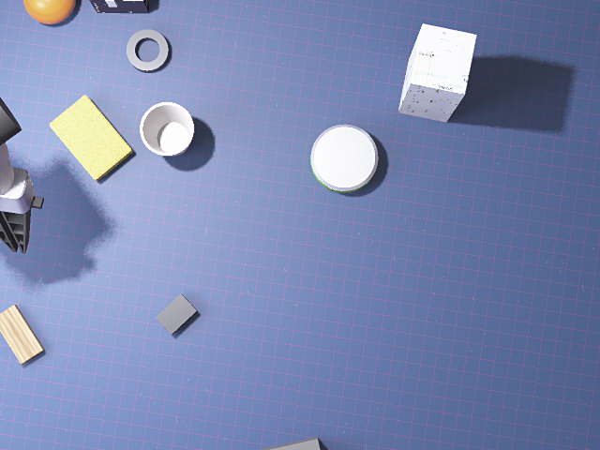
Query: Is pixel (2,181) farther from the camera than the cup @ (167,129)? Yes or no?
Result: no
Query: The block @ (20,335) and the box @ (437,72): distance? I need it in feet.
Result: 2 feet
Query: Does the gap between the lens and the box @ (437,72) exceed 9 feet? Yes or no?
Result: no
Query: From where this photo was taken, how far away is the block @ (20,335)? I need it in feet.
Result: 6 feet
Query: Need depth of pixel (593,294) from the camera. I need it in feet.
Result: 6 feet
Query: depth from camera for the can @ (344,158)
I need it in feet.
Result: 6 feet
